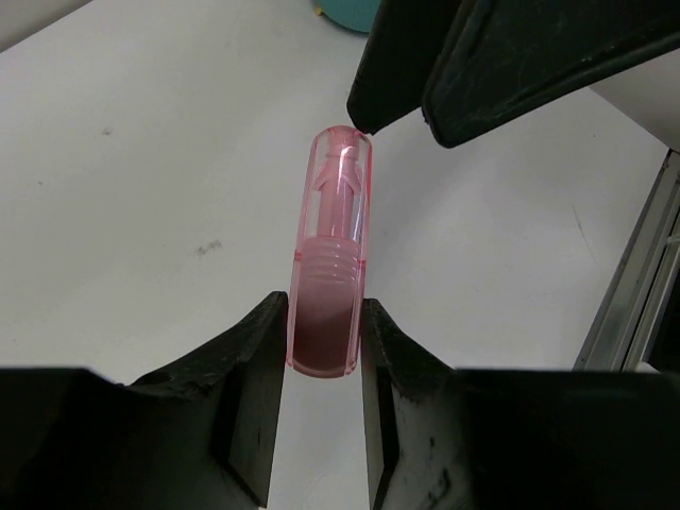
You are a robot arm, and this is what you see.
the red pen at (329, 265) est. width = 2.4 centimeters.
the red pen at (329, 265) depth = 13.8 centimeters.
